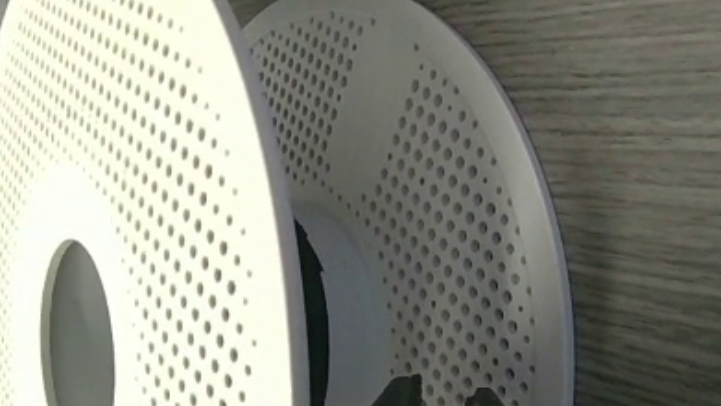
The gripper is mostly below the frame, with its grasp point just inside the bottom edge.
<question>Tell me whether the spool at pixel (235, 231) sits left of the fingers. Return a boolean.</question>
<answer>True</answer>
